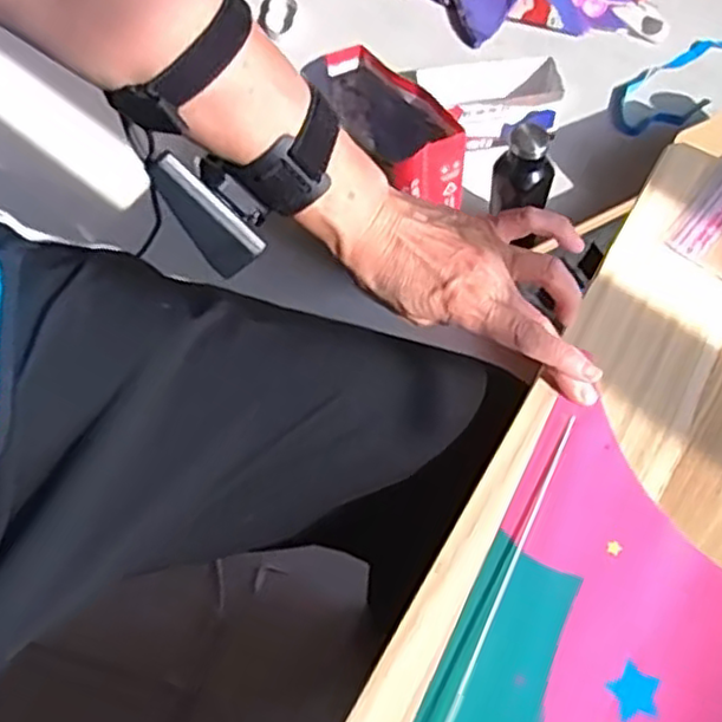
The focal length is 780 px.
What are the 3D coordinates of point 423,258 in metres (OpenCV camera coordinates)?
(0.036, -0.057, 0.425)

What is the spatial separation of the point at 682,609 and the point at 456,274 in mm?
207

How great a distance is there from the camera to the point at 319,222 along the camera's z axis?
416mm

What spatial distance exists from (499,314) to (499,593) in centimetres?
14.5

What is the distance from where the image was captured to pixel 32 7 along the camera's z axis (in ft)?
1.059

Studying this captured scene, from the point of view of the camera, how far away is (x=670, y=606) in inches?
14.95

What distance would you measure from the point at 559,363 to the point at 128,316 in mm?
236

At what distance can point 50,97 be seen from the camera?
1.271 metres

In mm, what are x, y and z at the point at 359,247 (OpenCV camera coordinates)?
(2, -62, 426)

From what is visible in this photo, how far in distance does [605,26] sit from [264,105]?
3.692ft

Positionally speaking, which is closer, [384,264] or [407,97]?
[384,264]

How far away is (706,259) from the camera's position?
475mm

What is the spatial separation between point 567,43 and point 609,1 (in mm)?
110

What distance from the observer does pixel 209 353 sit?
0.451 metres

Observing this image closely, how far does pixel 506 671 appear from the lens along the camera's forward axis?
37.7 cm

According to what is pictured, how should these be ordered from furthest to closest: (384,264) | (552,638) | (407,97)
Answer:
(407,97) > (384,264) > (552,638)

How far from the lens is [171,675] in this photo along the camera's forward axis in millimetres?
856

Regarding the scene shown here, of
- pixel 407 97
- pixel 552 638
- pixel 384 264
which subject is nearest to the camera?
pixel 552 638

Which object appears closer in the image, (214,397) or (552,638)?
(552,638)

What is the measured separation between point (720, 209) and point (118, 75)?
373mm

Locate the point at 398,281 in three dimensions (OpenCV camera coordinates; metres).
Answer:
(0.023, -0.044, 0.430)

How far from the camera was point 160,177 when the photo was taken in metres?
0.402

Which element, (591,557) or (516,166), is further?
(516,166)
